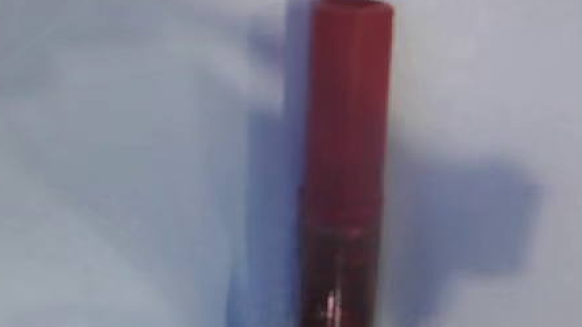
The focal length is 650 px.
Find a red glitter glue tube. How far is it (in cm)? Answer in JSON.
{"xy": [351, 27], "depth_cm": 8.6}
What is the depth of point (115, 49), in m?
0.094
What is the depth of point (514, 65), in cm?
10.2
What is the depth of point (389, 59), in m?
0.091
